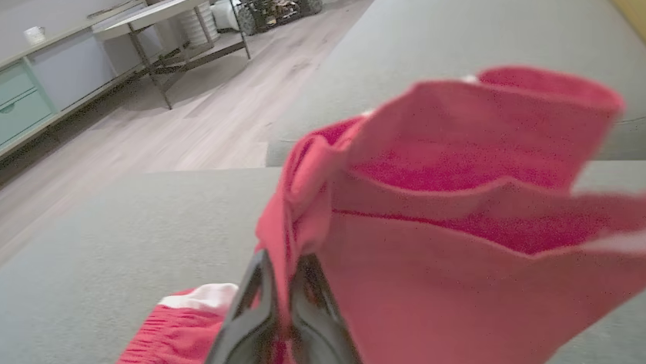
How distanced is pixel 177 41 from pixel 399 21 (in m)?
3.00

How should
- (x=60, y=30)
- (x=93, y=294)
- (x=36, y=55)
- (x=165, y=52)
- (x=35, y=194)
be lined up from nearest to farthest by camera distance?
(x=93, y=294) → (x=35, y=194) → (x=36, y=55) → (x=60, y=30) → (x=165, y=52)

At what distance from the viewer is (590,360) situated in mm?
194

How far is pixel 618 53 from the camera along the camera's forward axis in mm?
566

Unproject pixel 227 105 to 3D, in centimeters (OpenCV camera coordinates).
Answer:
(-47.8, -38.1, 190.8)

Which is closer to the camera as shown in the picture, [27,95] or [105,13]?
[27,95]

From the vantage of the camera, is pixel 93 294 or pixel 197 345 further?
pixel 93 294

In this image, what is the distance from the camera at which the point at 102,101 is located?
2.68 metres

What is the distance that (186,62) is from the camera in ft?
8.48

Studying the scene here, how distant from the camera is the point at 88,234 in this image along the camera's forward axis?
0.43 meters

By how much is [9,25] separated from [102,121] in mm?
718

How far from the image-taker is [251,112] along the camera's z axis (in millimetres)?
1731

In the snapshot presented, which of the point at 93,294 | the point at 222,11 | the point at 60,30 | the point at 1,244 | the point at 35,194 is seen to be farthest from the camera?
the point at 222,11

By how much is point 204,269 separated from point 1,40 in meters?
2.58

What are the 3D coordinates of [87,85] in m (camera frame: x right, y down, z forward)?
(-1.422, -0.591, 2.216)

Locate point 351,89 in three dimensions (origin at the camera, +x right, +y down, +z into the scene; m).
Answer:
(0.044, -0.150, 0.653)

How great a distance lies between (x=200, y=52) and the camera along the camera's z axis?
3.07 meters

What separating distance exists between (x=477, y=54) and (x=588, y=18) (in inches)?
8.45

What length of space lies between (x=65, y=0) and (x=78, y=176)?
151.8 centimetres

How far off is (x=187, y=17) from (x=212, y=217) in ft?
10.62

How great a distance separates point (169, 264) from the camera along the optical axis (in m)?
0.34

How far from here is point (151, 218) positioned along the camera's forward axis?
425 millimetres

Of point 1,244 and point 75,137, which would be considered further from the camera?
point 75,137
